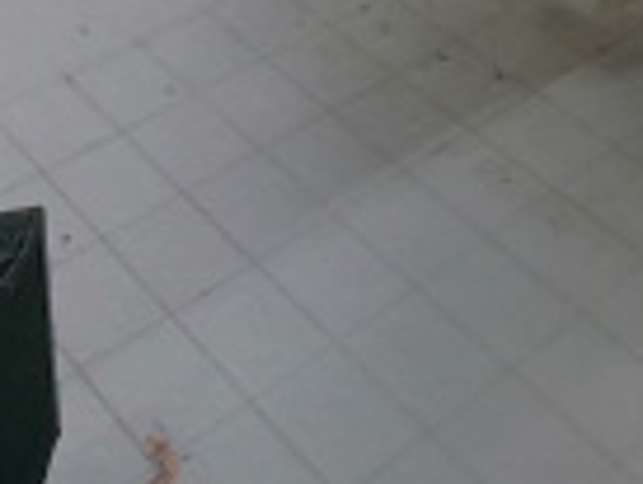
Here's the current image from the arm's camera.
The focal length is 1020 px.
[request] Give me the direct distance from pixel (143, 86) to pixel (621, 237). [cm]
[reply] About 10.9 centimeters
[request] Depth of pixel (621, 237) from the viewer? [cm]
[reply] About 20.5 centimeters
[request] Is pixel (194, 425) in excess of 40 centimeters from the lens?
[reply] No
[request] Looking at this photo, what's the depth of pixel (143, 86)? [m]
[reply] About 0.232 meters
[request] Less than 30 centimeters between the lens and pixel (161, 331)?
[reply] Yes
